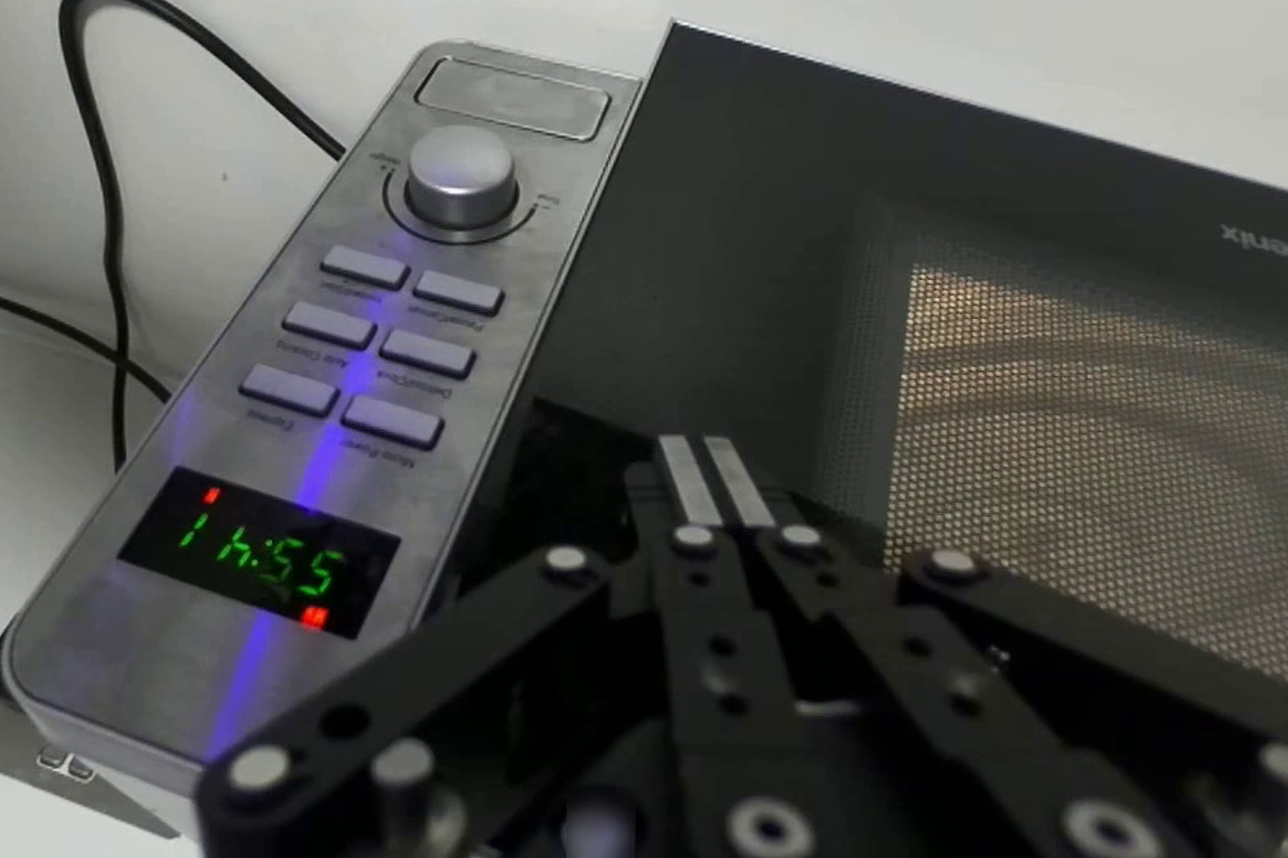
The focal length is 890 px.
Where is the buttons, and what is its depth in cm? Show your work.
Position in the image: (330, 324)
Opposite edges: (288, 314), (369, 337)
Apparent size = sqrt((369 - 288)^2 + (337 - 314)^2) = 84 px
Real size ≈ 2.2 cm
Distance = focal length * real size / apparent size = 890 * 2.2 / 84 = 23.3 cm
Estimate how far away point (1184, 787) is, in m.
0.095
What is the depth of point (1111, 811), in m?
0.071
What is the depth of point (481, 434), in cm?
21.1
